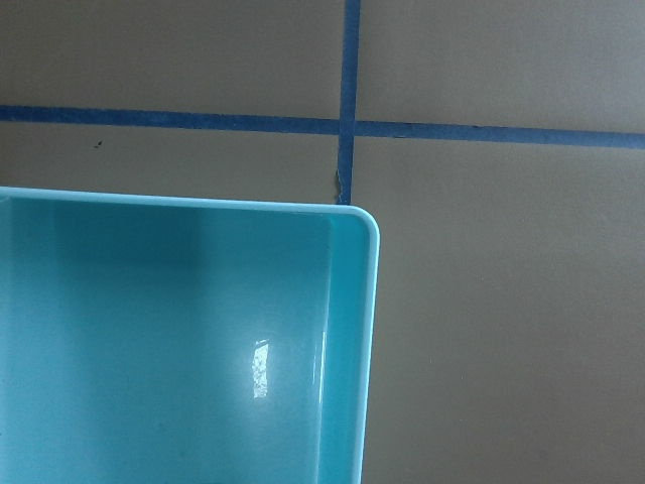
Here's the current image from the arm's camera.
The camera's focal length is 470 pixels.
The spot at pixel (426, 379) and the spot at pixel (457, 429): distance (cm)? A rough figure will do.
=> 5 cm.
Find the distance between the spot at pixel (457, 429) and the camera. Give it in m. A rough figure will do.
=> 0.35 m.
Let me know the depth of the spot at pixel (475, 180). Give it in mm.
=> 325 mm.
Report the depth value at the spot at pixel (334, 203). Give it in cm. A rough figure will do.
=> 32 cm.
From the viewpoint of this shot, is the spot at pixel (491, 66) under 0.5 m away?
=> Yes.
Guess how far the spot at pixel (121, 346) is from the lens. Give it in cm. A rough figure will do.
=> 32 cm.
